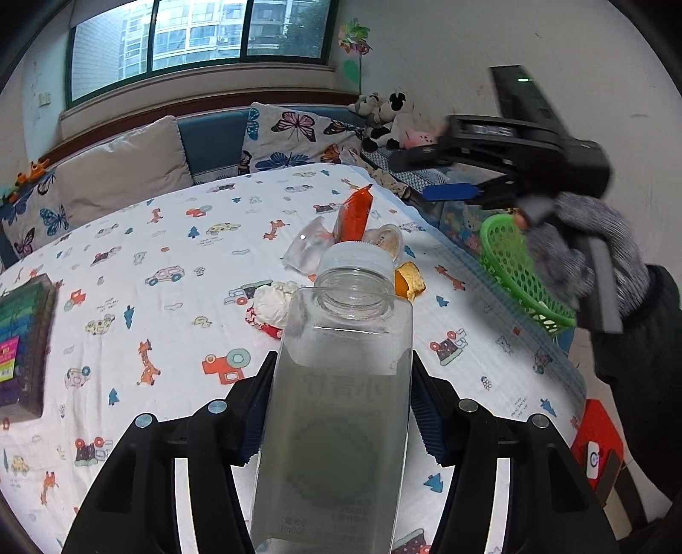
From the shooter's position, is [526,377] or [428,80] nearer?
[526,377]

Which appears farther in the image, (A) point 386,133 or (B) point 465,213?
(A) point 386,133

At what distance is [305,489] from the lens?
70 mm

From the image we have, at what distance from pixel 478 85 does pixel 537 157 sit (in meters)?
1.197

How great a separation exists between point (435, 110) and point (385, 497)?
1.485 meters

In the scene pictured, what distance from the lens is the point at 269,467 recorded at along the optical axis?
7.6 cm

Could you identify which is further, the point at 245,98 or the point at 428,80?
the point at 245,98

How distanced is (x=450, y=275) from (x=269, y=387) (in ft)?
1.011

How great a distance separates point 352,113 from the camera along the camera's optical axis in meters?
1.219

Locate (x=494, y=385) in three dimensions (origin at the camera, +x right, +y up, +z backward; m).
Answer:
(0.163, -0.100, -0.230)

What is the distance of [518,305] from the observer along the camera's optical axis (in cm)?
31.6

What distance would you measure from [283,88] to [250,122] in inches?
30.27

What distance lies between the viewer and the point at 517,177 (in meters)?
0.167

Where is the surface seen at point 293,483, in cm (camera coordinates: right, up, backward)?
(-1.6, -6.7, -7.2)

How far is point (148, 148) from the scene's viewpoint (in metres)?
0.705

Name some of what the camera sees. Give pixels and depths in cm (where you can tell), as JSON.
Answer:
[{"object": "crumpled paper ball", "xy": [272, 304], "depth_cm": 20.1}, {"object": "lidded round cup", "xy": [385, 241]}, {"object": "orange wrapper", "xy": [355, 213], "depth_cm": 25.9}, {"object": "clear plastic bottle", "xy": [341, 448]}, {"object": "clear cup", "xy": [306, 249]}, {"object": "basket", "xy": [510, 264], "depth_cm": 50.8}]

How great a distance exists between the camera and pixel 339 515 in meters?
0.065

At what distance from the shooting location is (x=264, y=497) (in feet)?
0.227
